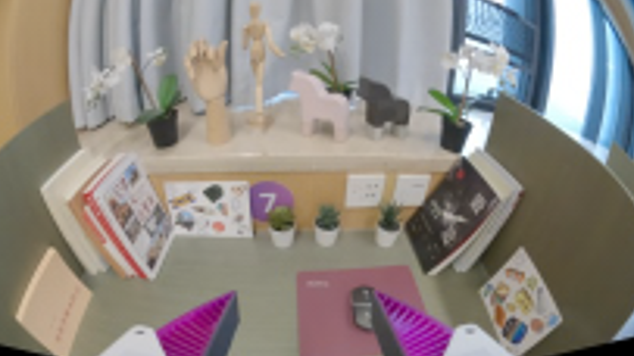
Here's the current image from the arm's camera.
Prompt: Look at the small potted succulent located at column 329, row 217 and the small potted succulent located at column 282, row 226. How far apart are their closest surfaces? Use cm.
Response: 4.5

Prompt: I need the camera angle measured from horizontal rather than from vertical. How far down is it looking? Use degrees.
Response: 32

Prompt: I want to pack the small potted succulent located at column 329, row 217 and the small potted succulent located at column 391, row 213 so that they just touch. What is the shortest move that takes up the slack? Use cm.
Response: 8.6

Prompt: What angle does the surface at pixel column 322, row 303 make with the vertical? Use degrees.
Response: 90

